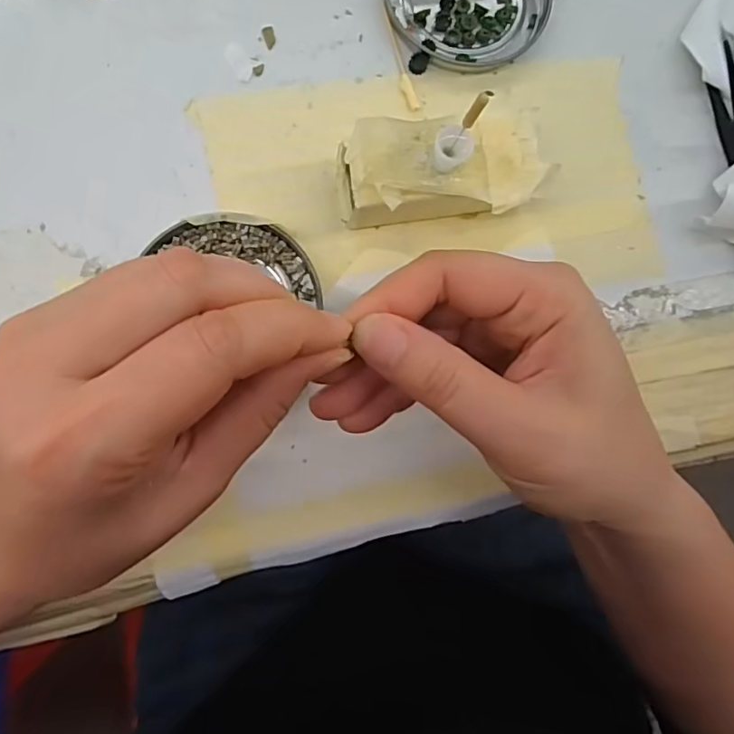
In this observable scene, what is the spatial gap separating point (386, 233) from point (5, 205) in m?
0.164

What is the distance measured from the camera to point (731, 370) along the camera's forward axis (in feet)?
0.854

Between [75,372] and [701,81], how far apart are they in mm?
296

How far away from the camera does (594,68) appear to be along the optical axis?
26.1 centimetres

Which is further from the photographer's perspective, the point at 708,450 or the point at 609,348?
the point at 708,450

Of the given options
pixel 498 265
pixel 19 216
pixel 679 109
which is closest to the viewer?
pixel 498 265

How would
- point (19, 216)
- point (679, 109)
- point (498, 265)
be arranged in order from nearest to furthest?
point (498, 265)
point (19, 216)
point (679, 109)

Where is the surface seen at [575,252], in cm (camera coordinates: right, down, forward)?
(9.5, -5.4, 25.8)

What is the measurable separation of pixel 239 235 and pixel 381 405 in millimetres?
102

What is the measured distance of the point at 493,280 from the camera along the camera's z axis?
0.175 m

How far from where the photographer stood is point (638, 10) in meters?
0.261

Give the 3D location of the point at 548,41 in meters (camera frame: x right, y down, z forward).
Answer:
(0.088, -0.159, 0.260)

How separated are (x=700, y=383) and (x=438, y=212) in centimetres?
14.0

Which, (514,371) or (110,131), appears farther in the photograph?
(110,131)

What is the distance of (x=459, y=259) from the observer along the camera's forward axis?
173 mm

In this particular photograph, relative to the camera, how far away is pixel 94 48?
241mm

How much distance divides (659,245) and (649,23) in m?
0.112

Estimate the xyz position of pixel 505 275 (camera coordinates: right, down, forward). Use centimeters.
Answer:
(4.3, -2.9, 17.4)

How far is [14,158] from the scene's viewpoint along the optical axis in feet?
0.794

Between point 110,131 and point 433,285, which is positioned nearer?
point 433,285

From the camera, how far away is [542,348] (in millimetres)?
178

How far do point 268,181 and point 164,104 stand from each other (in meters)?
0.059

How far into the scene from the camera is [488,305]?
0.581 feet
